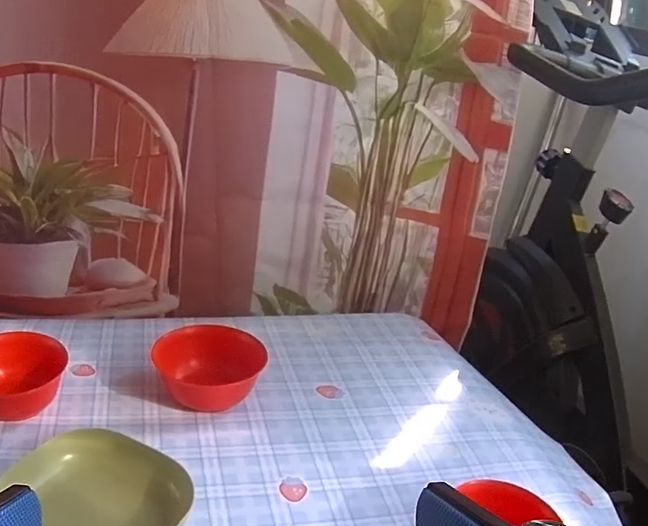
Which sits further from the lens, the point at (16, 8) or the red bowl seen at (509, 499)?
Answer:
the point at (16, 8)
How far is the point at (472, 92) located from the red bowl seen at (509, 499)?
Answer:
61.5 centimeters
Can you tell how far the point at (134, 83) is from the camera?
Answer:
70.7 centimeters
Is the point at (406, 249) nearer to the camera than the point at (271, 141), or the other way round?
Answer:
the point at (271, 141)
